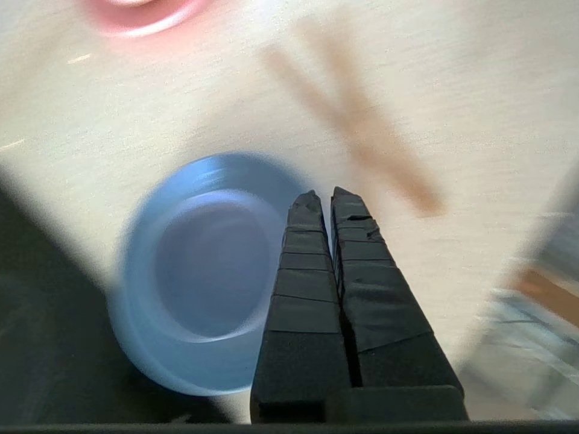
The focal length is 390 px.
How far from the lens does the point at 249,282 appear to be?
0.317 meters

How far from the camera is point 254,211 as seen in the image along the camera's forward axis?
32.8 centimetres

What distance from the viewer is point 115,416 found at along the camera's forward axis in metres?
0.338

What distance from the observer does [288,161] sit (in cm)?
34.6

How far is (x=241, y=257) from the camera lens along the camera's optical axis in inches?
12.75

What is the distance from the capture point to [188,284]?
33.1cm

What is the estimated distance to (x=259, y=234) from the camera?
1.059ft

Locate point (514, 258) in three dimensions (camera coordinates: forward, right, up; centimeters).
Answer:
(26.0, 14.9, -2.8)

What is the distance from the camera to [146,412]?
33.1 centimetres

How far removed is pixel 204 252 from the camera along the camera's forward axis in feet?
1.095
